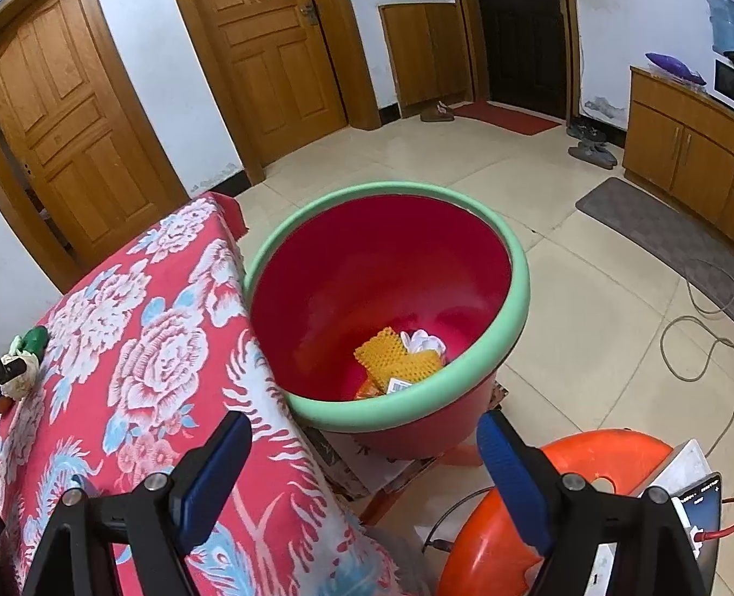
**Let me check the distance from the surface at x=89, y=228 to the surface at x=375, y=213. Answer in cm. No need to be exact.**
215 cm.

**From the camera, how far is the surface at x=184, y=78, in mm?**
1245 mm.

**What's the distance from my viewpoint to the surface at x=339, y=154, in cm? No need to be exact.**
187 cm.

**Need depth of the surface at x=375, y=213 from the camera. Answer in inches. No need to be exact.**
14 in.

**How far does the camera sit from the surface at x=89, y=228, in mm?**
1526 mm.

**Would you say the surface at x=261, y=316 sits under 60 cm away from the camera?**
Yes.

